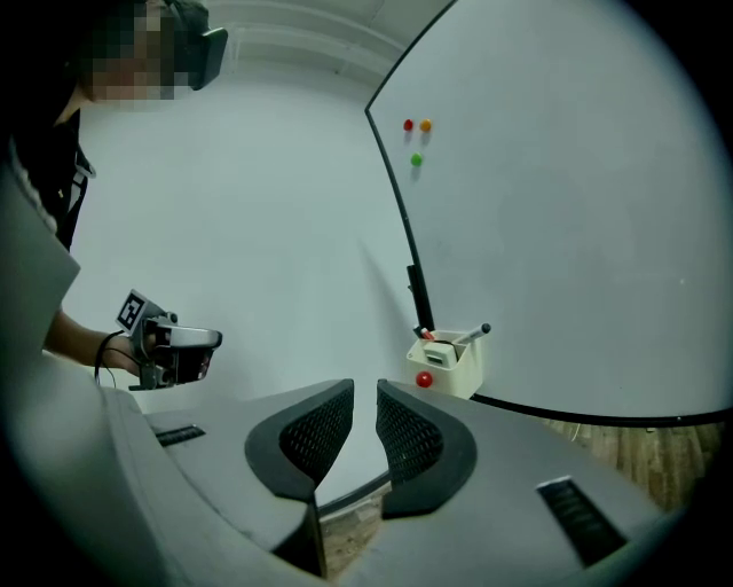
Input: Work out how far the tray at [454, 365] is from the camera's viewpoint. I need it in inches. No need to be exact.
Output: 10 inches
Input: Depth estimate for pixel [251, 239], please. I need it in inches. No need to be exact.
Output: 24 inches
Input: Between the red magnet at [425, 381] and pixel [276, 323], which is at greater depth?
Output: pixel [276, 323]
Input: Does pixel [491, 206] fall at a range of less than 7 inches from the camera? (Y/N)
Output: N
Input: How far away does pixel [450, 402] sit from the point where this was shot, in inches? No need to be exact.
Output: 3 inches
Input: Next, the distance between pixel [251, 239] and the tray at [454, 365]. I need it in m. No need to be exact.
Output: 0.78 meters
